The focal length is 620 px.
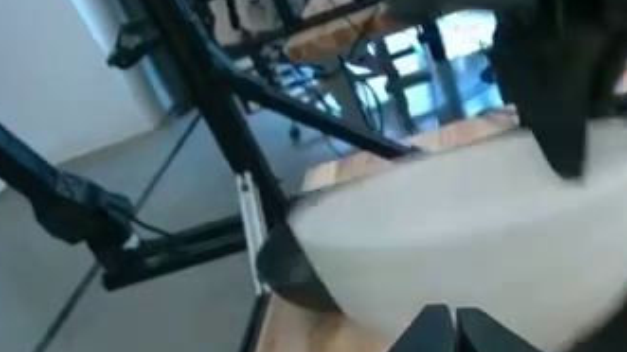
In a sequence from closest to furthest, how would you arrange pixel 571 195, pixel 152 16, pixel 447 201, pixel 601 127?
pixel 571 195
pixel 601 127
pixel 447 201
pixel 152 16

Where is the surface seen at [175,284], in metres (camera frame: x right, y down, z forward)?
(-0.599, 0.487, 2.827)

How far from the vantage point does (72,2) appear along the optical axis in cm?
431.2

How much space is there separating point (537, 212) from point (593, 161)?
0.10 m

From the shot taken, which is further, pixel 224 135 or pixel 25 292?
pixel 25 292

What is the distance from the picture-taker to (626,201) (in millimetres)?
201

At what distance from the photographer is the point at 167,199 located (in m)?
3.53

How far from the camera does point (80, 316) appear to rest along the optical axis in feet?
9.66

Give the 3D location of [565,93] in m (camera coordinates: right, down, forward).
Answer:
(0.115, -0.038, 0.272)

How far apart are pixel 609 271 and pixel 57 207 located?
75.4 centimetres

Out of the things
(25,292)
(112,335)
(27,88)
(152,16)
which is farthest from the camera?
(27,88)

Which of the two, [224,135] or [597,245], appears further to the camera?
[224,135]

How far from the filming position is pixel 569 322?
214 millimetres

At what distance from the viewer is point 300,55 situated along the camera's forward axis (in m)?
1.89

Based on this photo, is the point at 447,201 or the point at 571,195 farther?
the point at 447,201

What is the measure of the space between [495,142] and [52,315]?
10.300ft

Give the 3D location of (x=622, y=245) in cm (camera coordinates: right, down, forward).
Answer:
(11.1, 2.4, 20.6)

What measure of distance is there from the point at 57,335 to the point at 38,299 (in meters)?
0.50

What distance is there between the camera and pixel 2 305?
341.6 centimetres

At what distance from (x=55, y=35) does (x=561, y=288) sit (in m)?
4.60

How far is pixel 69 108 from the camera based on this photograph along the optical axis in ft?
14.96

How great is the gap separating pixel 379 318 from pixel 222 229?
68.4 cm

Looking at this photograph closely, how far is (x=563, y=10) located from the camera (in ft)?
0.85
